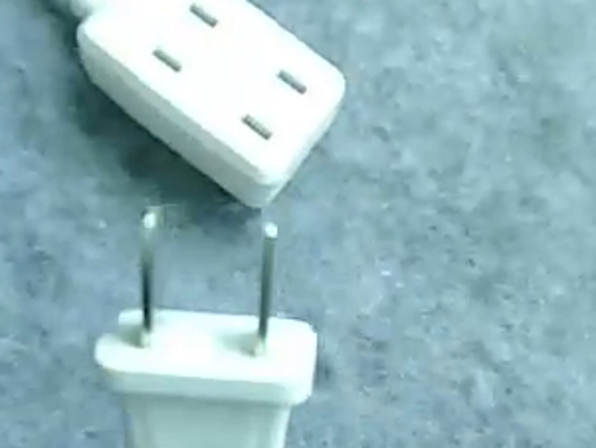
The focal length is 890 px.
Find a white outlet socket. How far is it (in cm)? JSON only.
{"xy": [208, 74], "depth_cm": 17.3}
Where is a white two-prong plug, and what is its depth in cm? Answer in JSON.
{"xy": [208, 377], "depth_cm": 11.0}
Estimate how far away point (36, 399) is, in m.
0.179
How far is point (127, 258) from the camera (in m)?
0.185
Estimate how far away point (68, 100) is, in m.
0.188
